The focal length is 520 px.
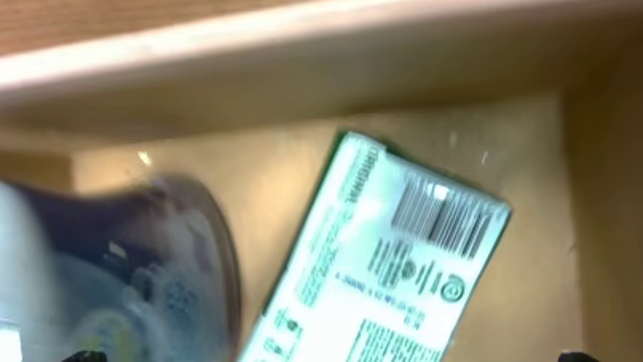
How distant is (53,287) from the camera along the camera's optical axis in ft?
0.344

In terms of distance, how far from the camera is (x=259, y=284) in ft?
0.615

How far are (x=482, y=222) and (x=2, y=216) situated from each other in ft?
0.393

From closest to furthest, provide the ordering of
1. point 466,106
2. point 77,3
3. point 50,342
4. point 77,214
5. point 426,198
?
point 50,342 → point 77,214 → point 426,198 → point 466,106 → point 77,3

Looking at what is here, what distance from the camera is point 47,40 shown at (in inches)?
8.30

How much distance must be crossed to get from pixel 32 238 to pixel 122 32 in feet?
0.405

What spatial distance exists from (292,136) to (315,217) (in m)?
0.039

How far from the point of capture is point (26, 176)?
0.190 meters

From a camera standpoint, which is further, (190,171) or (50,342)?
(190,171)

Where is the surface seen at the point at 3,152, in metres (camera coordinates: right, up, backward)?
(-0.110, 0.010, -0.179)

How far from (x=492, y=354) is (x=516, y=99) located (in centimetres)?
8.6

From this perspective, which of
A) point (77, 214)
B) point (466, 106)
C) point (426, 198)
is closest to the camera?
point (77, 214)

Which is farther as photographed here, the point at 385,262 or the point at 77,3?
the point at 77,3

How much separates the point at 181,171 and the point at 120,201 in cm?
4.8

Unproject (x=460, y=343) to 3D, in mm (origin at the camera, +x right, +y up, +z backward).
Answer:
(47, -56, -175)

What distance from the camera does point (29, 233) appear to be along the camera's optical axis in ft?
0.341

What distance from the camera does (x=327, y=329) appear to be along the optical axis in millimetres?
157

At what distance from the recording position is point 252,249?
188 millimetres

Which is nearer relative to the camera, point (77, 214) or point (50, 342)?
point (50, 342)

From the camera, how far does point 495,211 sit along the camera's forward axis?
0.490 feet

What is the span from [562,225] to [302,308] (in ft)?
0.291

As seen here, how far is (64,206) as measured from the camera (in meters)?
0.121

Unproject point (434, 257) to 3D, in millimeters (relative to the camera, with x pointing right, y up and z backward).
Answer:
(33, -23, -152)
